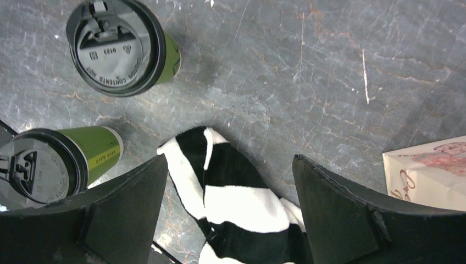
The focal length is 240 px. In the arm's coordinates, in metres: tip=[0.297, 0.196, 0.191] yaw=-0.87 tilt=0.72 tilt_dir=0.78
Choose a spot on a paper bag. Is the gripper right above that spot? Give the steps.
Paper bag: pixel (424, 167)
Spot straight below the gripper: (240, 123)
Gap right in the image ≈ 0.206 m
Gap up in the image ≈ -0.040 m
Image right, in the arm's axes = (cos(yaw), sin(yaw)) = (cos(-0.87), sin(-0.87)) = (0.645, -0.764)
Image up, in the arm's axes = (-sin(yaw), cos(yaw)) = (0.764, 0.645)
Move = gap right · image right + gap up · image up = 0.206 · (0.645, -0.764) + (-0.040) · (0.764, 0.645) = (0.102, -0.183) m
Goal = tip + move = (0.297, 0.196) + (0.102, -0.183) = (0.399, 0.013) m
Distance to move = √(0.102² + (-0.183)²) = 0.210 m
Lined up (within 0.02 m)? 0.210 ≥ 0.02, so no
